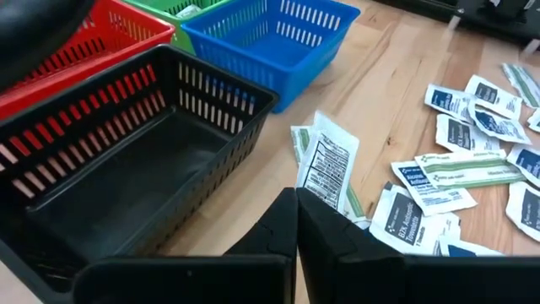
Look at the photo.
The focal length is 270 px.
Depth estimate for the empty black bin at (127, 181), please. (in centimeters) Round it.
19 centimeters
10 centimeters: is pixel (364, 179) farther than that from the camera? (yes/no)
yes
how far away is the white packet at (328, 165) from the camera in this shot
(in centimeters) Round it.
12 centimeters
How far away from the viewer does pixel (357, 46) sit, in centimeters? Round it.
35 centimeters
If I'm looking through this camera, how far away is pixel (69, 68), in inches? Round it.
10 inches
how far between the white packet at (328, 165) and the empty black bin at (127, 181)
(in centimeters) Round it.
14 centimeters
